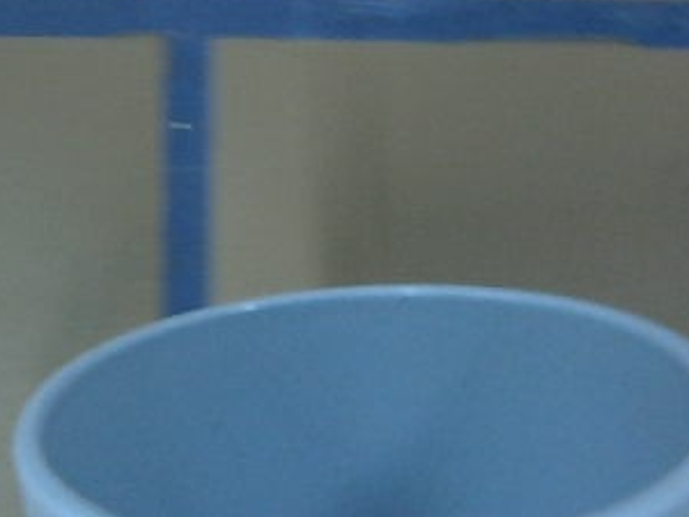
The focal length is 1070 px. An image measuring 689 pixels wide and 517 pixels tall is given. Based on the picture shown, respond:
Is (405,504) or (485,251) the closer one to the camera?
(405,504)

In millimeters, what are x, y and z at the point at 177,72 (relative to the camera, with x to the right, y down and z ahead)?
(-33, -37, 210)

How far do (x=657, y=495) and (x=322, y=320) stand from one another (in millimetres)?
68

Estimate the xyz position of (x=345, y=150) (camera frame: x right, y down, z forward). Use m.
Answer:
(0.000, -0.022, 0.213)

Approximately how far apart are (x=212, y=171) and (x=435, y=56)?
0.164ft

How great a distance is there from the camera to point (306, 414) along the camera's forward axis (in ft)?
0.548

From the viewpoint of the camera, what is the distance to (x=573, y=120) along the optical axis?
0.706 ft

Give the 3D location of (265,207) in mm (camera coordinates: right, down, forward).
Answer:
(-16, -10, 213)

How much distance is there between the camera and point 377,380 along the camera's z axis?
0.555 ft

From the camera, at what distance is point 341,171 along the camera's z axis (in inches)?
8.39

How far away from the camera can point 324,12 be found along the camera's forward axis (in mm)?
211

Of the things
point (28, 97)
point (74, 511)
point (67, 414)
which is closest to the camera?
point (74, 511)

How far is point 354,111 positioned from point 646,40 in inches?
2.36

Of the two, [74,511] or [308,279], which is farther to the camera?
[308,279]

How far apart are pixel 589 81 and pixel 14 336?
0.412 ft

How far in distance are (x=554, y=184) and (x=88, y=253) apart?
9.4 centimetres

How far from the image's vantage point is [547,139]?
0.706ft

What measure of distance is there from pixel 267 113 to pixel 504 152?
48 millimetres

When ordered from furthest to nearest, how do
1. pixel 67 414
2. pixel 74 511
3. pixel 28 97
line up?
pixel 28 97 → pixel 67 414 → pixel 74 511

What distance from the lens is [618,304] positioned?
21.8cm

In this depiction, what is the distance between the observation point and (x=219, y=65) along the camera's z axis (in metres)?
0.210

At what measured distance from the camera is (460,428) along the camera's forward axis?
162 mm

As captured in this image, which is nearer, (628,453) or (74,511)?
(74,511)
